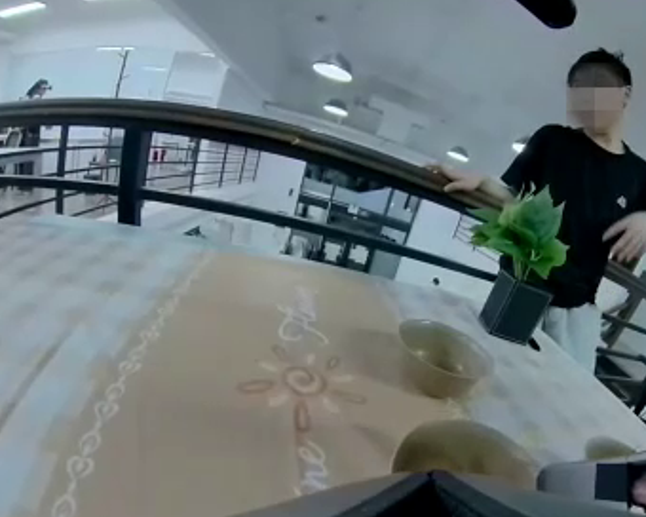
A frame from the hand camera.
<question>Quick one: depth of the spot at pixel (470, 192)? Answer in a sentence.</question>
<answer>From the viewpoint of this photo, the spot at pixel (470, 192) is 73.6cm away.</answer>
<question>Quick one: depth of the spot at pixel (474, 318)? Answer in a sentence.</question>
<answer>From the viewpoint of this photo, the spot at pixel (474, 318) is 56.3cm away.</answer>
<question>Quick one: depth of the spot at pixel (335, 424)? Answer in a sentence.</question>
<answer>From the viewpoint of this photo, the spot at pixel (335, 424) is 21.9cm away.</answer>
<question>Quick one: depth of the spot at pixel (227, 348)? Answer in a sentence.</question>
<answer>From the viewpoint of this photo, the spot at pixel (227, 348) is 29.5cm away.</answer>
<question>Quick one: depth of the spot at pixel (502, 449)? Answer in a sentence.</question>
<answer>From the viewpoint of this photo, the spot at pixel (502, 449) is 13.6cm away.</answer>
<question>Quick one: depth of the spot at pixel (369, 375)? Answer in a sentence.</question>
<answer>From the viewpoint of this photo, the spot at pixel (369, 375) is 29.7cm away.</answer>
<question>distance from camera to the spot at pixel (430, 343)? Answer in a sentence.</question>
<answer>The spot at pixel (430, 343) has a depth from the camera of 32.6cm.</answer>
